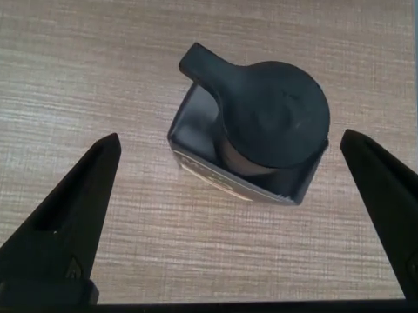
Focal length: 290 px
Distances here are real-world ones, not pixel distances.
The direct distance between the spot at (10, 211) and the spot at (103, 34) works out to 147 millimeters.
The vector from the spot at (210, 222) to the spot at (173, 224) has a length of 27 millimeters.
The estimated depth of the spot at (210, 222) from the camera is 208 millimeters.
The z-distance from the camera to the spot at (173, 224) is 206 millimeters.
